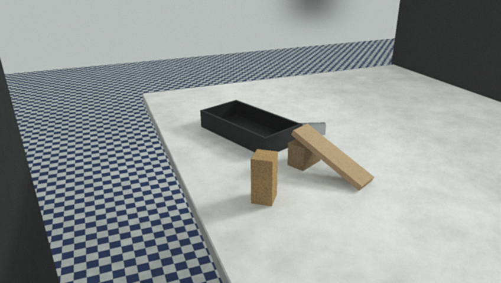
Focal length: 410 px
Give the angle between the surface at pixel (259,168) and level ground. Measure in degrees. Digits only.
90

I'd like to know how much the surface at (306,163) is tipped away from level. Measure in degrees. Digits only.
90

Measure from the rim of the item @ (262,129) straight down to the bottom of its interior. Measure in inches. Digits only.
1.4

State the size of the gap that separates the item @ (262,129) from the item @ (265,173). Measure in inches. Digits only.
5.0

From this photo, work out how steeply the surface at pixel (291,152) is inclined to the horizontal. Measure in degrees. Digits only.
90

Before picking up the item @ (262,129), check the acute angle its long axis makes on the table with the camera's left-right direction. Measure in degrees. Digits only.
48

